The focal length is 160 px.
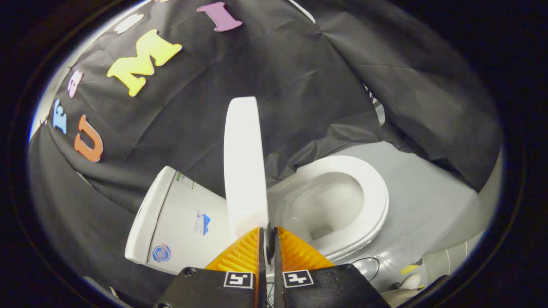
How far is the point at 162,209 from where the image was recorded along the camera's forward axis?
303mm

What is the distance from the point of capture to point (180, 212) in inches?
13.64

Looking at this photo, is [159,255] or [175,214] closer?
[159,255]

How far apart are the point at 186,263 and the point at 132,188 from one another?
0.958 m

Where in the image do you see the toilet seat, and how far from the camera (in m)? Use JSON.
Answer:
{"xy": [377, 192], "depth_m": 0.304}

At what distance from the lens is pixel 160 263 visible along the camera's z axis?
7.28 inches

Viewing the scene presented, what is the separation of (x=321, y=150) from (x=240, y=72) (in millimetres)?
819

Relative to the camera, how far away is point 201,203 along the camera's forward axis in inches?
17.18

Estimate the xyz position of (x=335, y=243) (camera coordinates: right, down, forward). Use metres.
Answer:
(0.132, 0.213, 0.268)

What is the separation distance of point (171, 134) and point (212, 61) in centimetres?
52.2

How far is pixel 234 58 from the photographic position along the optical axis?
0.702 m

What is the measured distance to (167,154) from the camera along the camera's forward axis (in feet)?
2.678

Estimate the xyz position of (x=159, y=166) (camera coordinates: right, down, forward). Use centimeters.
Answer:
(-71.8, 7.4, 81.8)

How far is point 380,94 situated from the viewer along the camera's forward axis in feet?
2.068

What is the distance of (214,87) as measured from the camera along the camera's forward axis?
2.479 ft

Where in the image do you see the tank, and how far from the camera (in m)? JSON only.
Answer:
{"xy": [178, 222], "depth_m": 0.317}

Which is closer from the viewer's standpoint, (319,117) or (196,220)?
(196,220)

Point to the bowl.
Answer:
(328,207)

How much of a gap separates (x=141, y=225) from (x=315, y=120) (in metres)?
1.124

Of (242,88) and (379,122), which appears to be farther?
(379,122)

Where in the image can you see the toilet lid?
(243,162)
